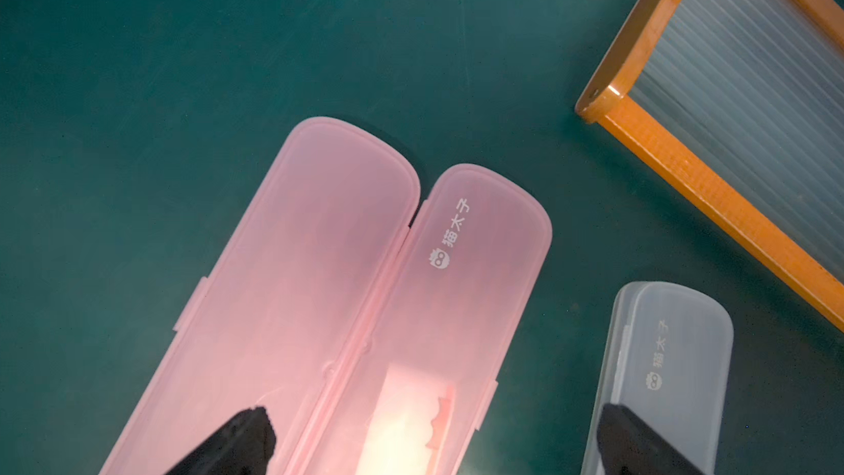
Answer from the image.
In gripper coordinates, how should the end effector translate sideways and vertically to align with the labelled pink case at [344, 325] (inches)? Move the gripper 1.8in left and 1.5in down.
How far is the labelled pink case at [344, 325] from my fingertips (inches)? Estimated at 3.7in.
